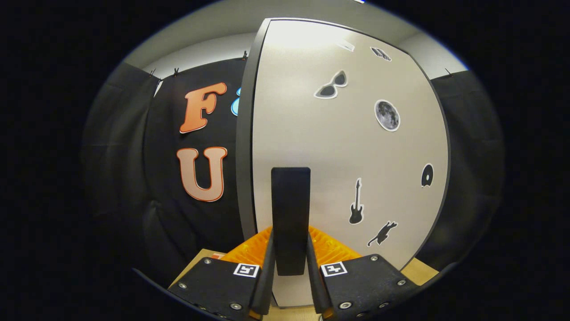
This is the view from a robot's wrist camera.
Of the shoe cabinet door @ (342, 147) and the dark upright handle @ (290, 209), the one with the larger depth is the shoe cabinet door.
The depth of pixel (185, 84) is 55.1 cm.
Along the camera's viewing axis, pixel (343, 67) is 14.0 cm out.
